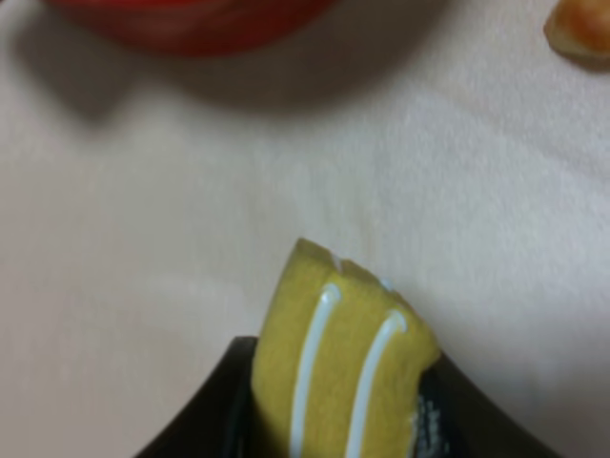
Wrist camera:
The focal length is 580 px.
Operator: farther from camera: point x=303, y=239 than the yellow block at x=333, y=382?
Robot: yes
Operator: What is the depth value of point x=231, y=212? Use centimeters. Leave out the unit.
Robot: 19.2
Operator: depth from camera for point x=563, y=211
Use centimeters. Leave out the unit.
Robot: 19.3
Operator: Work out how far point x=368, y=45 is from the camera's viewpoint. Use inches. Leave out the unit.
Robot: 7.4
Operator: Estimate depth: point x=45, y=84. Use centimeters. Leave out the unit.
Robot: 18.8
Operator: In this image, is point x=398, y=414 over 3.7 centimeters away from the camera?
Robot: yes
